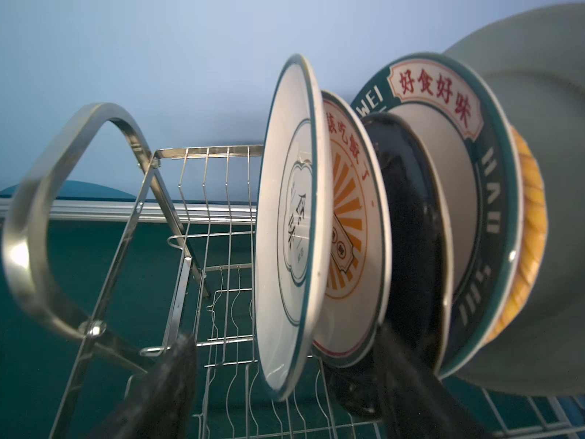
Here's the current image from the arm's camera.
Q1. Range to the yellow woven-look plate at (533, 228)? [millimetres] Number only.
A1. 122

Q2. Range to the point at (261, 313)? [millimetres] Number only.
A2. 210

Q3. Range to the point at (9, 258)? [millimetres] Number only.
A3. 114

Q4. Range to the point at (366, 357)? [millimetres] Number only.
A4. 138

Q5. Range to the point at (384, 242)? [millimetres] Number only.
A5. 109

Q6. Range to the point at (328, 193)? [millimetres] Number only.
A6. 86

Q7. Please report the distance between the lens and the point at (289, 140). [millimetres] Number only.
A7. 197

